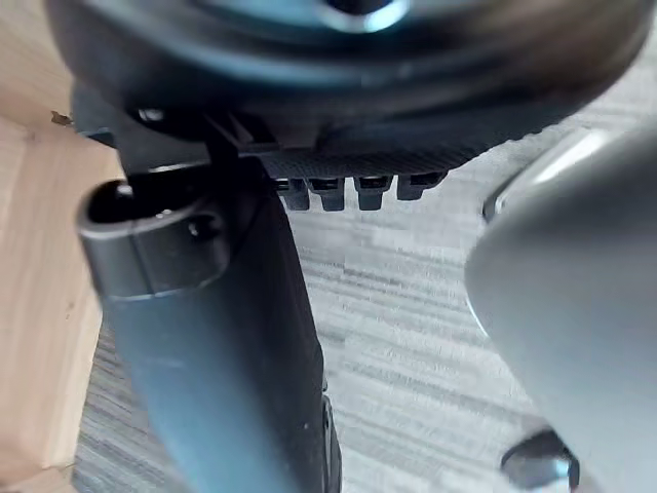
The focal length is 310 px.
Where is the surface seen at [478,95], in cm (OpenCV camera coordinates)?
(2.2, -2.4, 4.8)

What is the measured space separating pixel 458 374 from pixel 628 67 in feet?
1.900

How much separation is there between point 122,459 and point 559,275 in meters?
1.013

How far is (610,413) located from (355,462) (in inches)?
24.97

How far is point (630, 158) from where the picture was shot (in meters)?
0.085

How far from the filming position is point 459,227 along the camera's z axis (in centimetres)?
57.0

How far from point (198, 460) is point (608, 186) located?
106 mm

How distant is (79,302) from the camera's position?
76.0 cm

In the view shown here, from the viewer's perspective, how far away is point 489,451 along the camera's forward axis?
527 mm

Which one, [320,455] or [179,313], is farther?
[320,455]

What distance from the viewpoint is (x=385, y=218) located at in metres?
0.609

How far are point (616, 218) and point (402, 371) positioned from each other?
0.565 m

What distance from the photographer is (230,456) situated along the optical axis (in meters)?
0.062

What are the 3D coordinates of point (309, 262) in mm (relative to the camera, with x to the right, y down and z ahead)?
(-54, 24, 646)

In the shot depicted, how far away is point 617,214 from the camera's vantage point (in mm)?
66

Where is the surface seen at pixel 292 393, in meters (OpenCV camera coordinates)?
(-0.009, 0.031, 0.066)

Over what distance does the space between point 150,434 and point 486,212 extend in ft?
2.906

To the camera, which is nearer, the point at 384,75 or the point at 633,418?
the point at 384,75

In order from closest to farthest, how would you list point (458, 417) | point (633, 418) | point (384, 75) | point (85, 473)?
point (384, 75) → point (633, 418) → point (458, 417) → point (85, 473)

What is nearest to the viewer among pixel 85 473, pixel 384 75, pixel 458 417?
pixel 384 75

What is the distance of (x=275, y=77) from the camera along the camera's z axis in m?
0.044

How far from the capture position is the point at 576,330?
7.3cm

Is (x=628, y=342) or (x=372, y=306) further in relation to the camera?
(x=372, y=306)
